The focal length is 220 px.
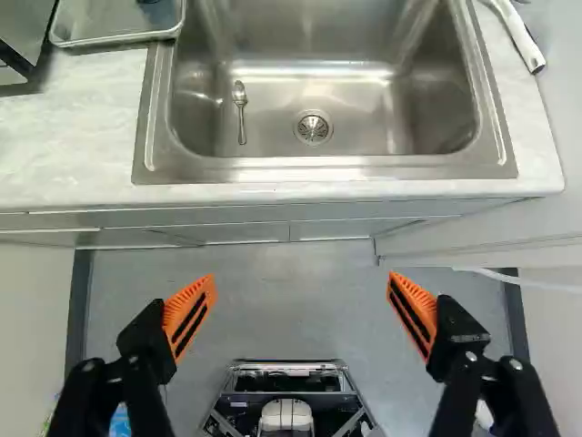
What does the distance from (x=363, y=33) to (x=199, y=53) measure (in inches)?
15.75

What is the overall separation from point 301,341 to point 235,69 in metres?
1.17

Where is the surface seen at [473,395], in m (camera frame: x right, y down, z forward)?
(0.071, 0.069, 0.087)

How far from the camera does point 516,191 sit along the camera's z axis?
36.8cm

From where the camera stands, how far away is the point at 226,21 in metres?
0.50

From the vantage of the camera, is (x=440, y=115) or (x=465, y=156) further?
(x=440, y=115)

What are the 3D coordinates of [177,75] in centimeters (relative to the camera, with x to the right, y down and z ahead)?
(-21.7, -27.1, 38.5)

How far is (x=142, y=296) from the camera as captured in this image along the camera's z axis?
1.10 m

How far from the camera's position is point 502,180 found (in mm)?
364

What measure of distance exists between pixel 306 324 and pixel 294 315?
0.267 ft

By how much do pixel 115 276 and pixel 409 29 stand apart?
5.035 ft

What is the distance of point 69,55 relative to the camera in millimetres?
371

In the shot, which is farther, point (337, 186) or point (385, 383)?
point (385, 383)

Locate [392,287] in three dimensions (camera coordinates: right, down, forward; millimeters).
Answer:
(74, 48, 172)

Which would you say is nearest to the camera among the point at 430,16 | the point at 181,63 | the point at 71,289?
the point at 181,63

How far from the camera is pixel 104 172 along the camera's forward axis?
0.34 meters

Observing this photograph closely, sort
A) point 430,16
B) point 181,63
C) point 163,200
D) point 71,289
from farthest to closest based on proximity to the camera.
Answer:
point 71,289 > point 430,16 > point 181,63 > point 163,200

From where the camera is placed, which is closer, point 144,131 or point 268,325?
point 144,131

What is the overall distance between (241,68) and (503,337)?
180.0 centimetres

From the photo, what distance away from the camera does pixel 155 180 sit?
340 mm

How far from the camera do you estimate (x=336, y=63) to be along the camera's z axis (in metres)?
0.61

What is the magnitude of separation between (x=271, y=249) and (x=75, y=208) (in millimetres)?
889

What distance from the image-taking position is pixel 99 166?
34.1 centimetres
